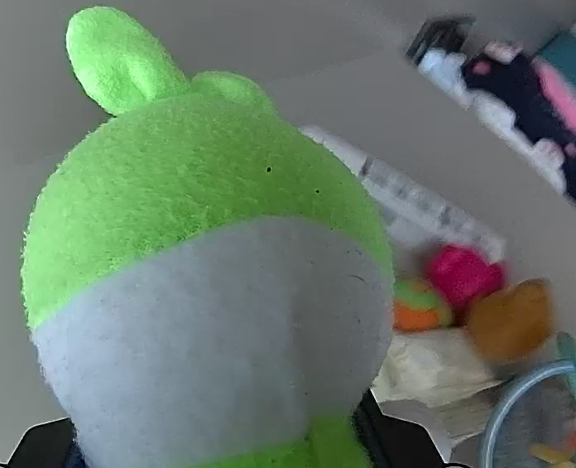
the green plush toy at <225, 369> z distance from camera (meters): 0.077
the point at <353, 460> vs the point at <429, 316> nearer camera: point at <353, 460>
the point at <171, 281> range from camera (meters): 0.081
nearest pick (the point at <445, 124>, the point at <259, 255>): point at <259, 255>
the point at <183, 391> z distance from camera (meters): 0.075
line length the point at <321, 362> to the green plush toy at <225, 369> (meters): 0.017
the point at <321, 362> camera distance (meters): 0.085
